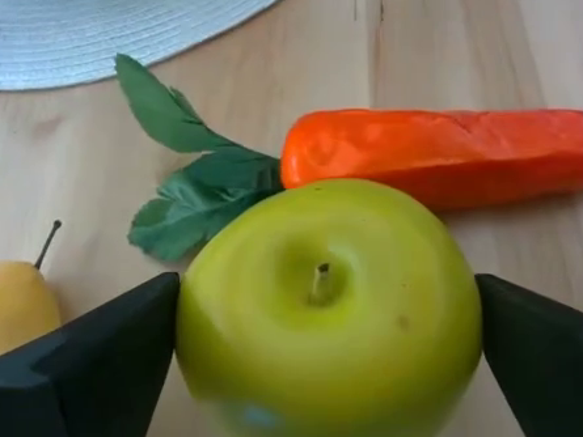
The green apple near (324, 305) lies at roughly 8.9 centimetres from the camera.
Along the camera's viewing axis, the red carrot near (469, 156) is 14.9 centimetres out.
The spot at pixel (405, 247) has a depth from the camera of 9.0 centimetres.
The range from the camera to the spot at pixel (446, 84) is 19.8 centimetres.
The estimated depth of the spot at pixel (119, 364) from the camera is 7.5 centimetres.
